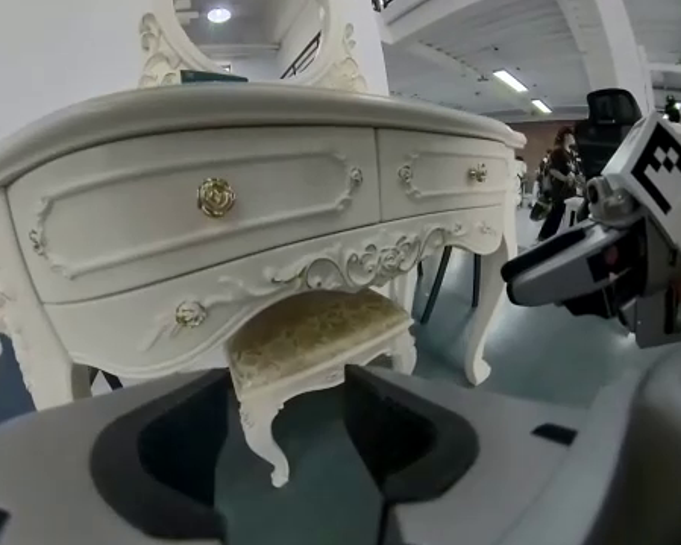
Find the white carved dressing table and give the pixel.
<210, 201>
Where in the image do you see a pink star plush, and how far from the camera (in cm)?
This photo doesn't show any pink star plush.
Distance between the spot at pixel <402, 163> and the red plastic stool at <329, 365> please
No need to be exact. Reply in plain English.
This photo doesn't show any red plastic stool.
